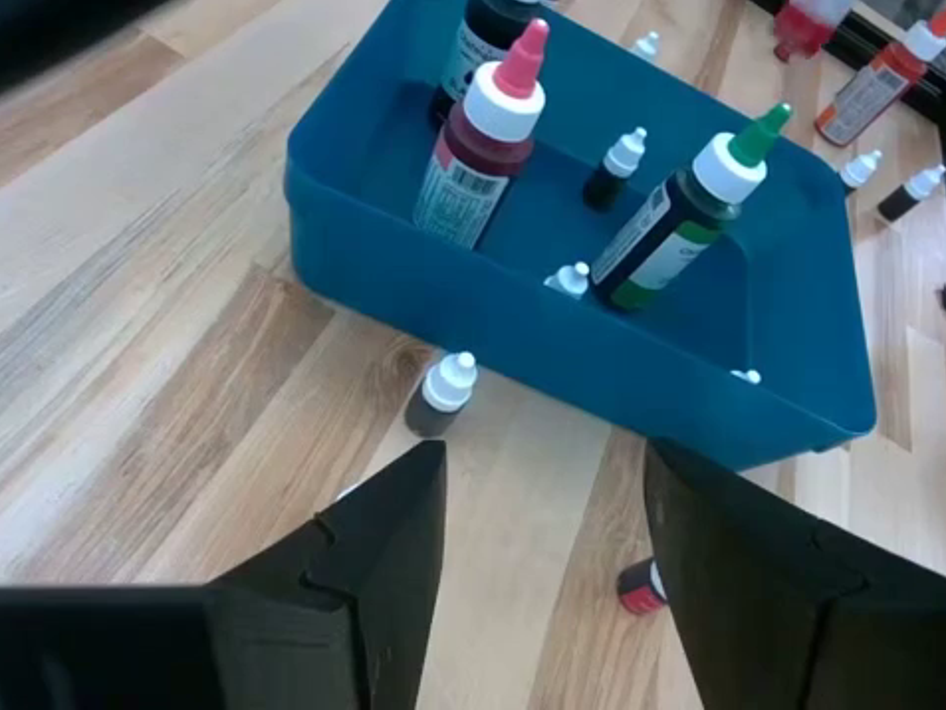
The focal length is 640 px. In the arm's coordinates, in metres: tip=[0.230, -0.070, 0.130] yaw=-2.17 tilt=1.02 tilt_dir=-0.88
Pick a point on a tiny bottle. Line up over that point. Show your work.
Tiny bottle: pixel (445, 389)
Where the gripper would land: (348, 634)
Error right in the image ≈ 0.015 m
Error up in the image ≈ 0.078 m
Image right, in the arm's axes = (cos(yaw), sin(yaw)) = (cos(-2.17), sin(-2.17)) = (-0.564, -0.826)
Image up, in the arm's axes = (-sin(yaw), cos(yaw)) = (0.826, -0.564)
Move = error right × image right + error up × image up = 0.015 × (-0.564, -0.826) + 0.078 × (0.826, -0.564) = (0.056, -0.056) m
Goal = tip + move = (0.230, -0.070) + (0.056, -0.056) = (0.286, -0.126) m
Distance to move = √(0.056² + (-0.056)²) = 0.079 m
Lined up already (within 0.02 m)? 0.079 ≥ 0.02, so no
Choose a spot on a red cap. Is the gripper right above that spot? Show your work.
Red cap: pixel (516, 64)
Where the gripper would land: (348, 634)
Error right in the image ≈ 0.006 m
Error up in the image ≈ 0.163 m
Image right, in the arm's axes = (cos(yaw), sin(yaw)) = (cos(-2.17), sin(-2.17)) = (-0.564, -0.826)
Image up, in the arm's axes = (-sin(yaw), cos(yaw)) = (0.826, -0.564)
Move = error right × image right + error up × image up = 0.006 × (-0.564, -0.826) + 0.163 × (0.826, -0.564) = (0.131, -0.097) m
Goal = tip + move = (0.230, -0.070) + (0.131, -0.097) = (0.361, -0.167) m
Distance to move = √(0.131² + (-0.097)²) = 0.163 m
Lined up (within 0.02 m)? 0.163 ≥ 0.02, so no
